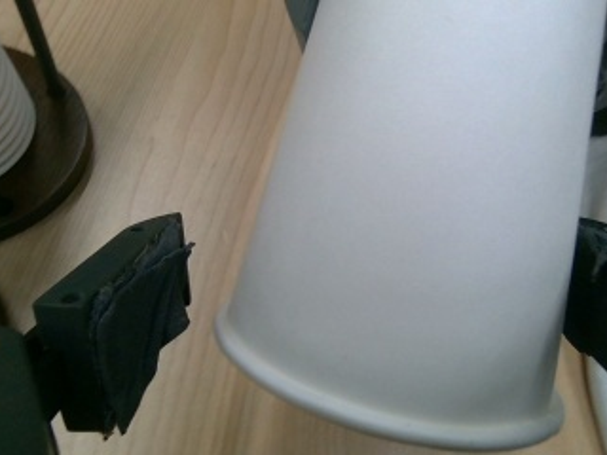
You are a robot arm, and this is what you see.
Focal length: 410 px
Measure how far the cup at (425,190) and point (207,152) are from each other. Answer in inches. Answer in JSON.
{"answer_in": 7.1}
Calculate the distance from point (243,122) to point (82,258). Answer in inches. Answer in JSON.
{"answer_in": 4.2}
How much distance separates the camera from point (105,152)? Answer in inches. Answer in JSON.
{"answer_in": 8.2}
Can you tell how far point (207,152) is from the camera? Answer in inches. Answer in JSON.
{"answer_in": 8.6}
What's the distance from my viewpoint to the cup at (425,190)? Answer in inches. Answer in JSON.
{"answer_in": 2.2}
Using depth, how far is point (19,137) from point (105,152)? Answer in inches. Answer in JSON.
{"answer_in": 1.4}
Tell me how far into the scene point (76,67) sits, measured from the camera. Answer in inches. Answer in JSON.
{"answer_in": 8.9}
